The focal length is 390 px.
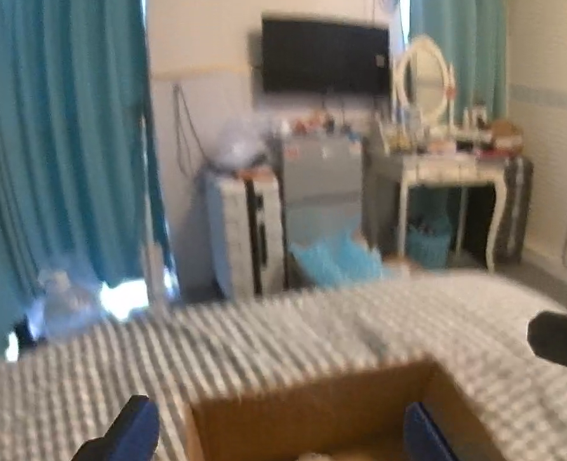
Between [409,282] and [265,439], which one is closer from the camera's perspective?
[265,439]

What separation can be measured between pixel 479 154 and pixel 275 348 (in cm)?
192.9

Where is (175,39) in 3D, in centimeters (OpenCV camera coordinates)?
(-53.1, -99.8, 178.3)

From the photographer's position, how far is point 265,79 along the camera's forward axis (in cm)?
189.9

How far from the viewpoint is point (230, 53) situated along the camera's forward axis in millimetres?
1868

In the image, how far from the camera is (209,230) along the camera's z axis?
2107mm

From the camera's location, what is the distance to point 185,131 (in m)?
1.925

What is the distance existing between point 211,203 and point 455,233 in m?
1.636

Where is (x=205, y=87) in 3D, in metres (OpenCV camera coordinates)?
(-0.387, -0.742, 1.886)

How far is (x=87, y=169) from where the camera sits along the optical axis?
1.833 m

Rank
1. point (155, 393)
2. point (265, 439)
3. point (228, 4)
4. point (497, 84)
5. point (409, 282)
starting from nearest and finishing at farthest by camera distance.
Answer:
point (265, 439)
point (155, 393)
point (409, 282)
point (228, 4)
point (497, 84)

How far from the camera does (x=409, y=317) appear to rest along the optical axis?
0.534 metres

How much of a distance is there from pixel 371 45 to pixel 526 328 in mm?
1911

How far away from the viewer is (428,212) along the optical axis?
230.5cm

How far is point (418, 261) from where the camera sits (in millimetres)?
2010

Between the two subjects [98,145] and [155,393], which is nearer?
[155,393]

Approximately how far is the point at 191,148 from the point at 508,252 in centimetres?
199.5

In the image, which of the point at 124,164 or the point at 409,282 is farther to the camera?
the point at 124,164

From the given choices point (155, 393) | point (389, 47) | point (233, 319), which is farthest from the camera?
point (389, 47)

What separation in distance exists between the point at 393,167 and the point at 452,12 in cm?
120.9

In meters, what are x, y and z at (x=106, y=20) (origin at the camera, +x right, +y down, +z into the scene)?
(-0.875, -1.120, 1.662)

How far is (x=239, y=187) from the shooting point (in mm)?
1648

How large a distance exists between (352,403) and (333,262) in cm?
122.8
